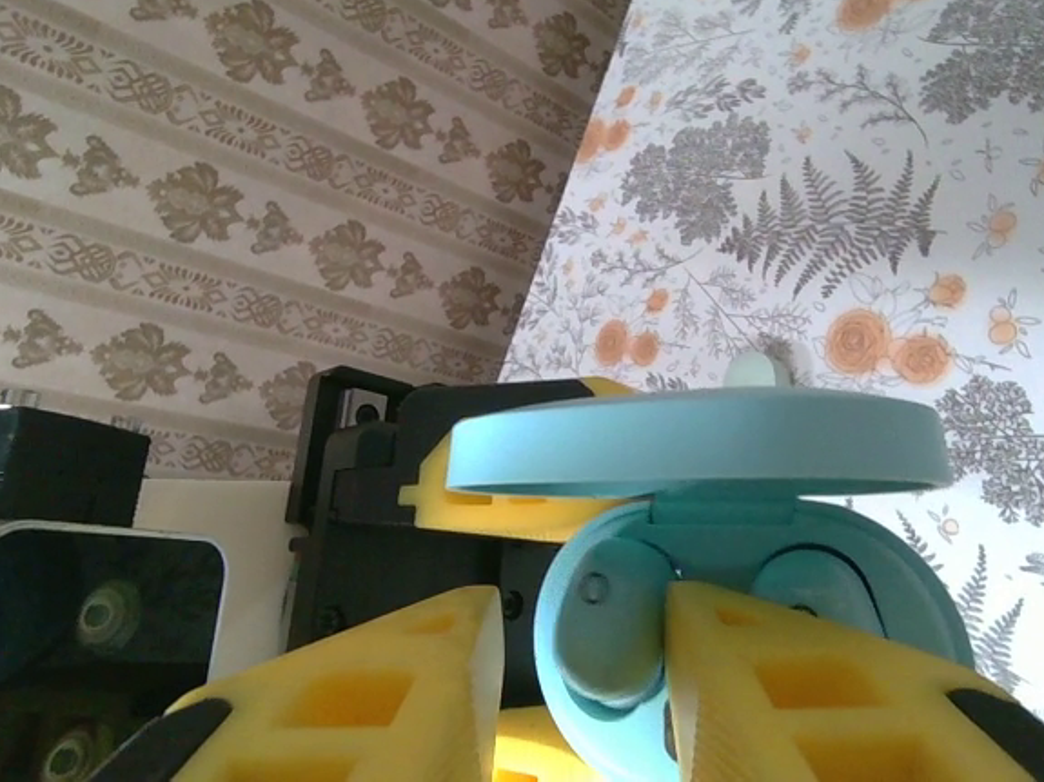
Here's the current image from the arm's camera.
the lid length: 5.3cm
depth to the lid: 6.3cm
